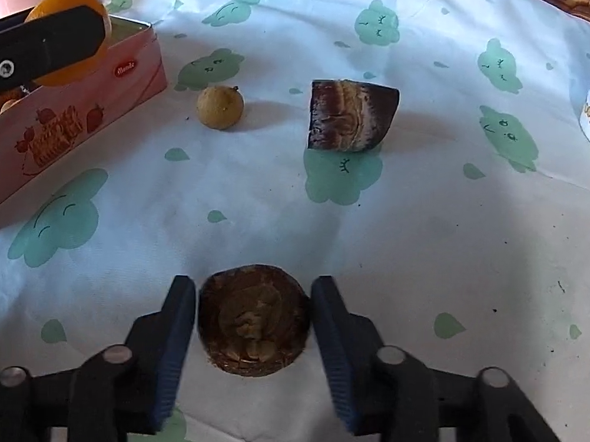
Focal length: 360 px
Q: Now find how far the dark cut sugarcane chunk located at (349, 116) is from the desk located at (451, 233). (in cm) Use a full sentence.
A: The estimated distance from the dark cut sugarcane chunk located at (349, 116) to the desk located at (451, 233) is 7.4 centimeters.
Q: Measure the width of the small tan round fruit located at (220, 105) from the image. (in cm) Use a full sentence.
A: To fit around the small tan round fruit located at (220, 105), the fingers should spread 2.8 centimeters.
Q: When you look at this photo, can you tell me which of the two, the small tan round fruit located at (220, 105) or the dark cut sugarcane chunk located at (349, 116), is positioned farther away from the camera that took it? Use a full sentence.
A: Checking the small tan round fruit located at (220, 105) against the dark cut sugarcane chunk located at (349, 116), the farther from the camera turns out to be the small tan round fruit.
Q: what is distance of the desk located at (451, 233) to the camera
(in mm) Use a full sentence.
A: From where the picture was taken, the desk located at (451, 233) is about 148 millimeters away.
